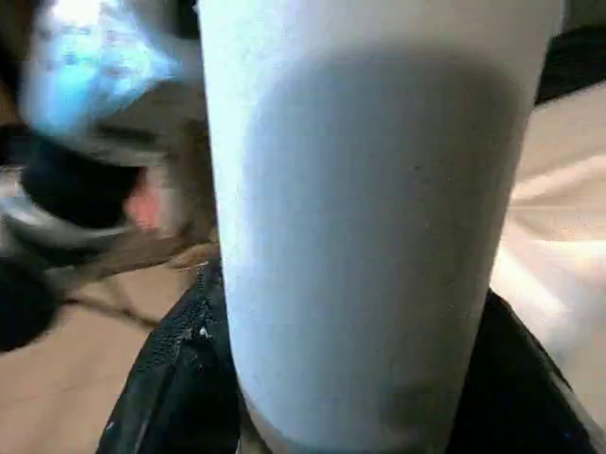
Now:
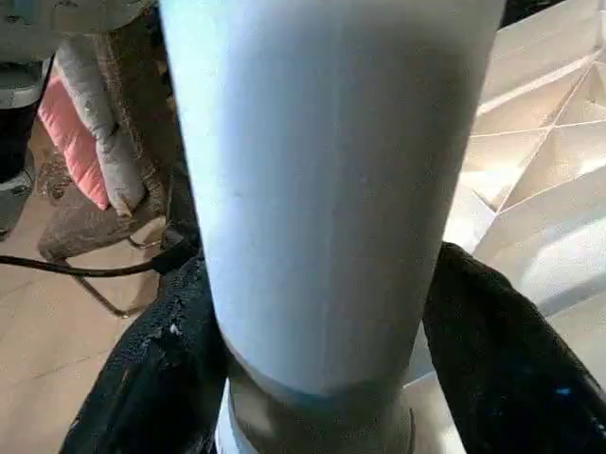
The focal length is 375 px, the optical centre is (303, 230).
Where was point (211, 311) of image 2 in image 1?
on the gripper
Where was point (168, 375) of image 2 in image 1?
on the gripper
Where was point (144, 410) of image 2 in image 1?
on the gripper
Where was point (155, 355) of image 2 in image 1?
on the gripper
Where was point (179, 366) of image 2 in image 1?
on the gripper
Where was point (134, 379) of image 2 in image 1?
on the gripper
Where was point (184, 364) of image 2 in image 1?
on the gripper
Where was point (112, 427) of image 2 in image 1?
on the gripper
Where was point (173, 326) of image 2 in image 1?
on the gripper
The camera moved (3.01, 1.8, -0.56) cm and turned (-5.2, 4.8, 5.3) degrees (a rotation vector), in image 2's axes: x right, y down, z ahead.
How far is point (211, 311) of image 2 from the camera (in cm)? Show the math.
Match in image 1: it moves with the camera, so can't triangulate
Depth by eye: about 7.1 cm
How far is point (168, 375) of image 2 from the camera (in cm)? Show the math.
Match in image 1: it moves with the camera, so can't triangulate
Depth by eye: about 6.0 cm
